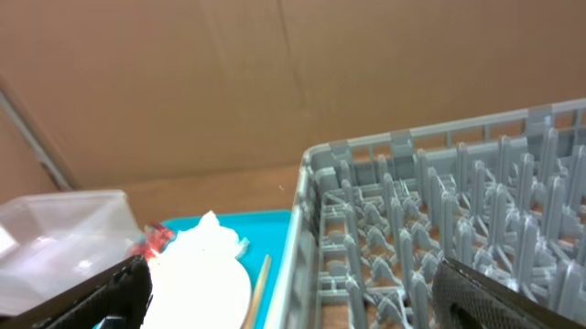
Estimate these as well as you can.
How far off is the point at column 141, row 145 from whoever took this picture? A rough figure will do.
Roughly 77 centimeters from the viewpoint.
Compare the point at column 301, row 310 with the point at column 136, row 61: which one is closer to the camera?
The point at column 301, row 310 is closest.
How far is the point at column 154, row 88 from the point at column 113, row 128? A rough figure will do.
Around 19 centimeters.
Tell me how far into the scene the point at column 330, row 15 sits, measured from the camera. A rough figure will do.
I'd estimate 52 centimeters.
How far off is the point at column 154, row 88 from whoever took this picture? A rough figure will do.
Around 67 centimeters.
What depth would a depth sensor at the camera report for the point at column 113, row 128? A rough figure will do.
Estimated at 76 centimeters.
how far apart the point at column 136, row 61 and the point at column 36, row 21
A rough figure will do.
I'd say 25 centimeters.
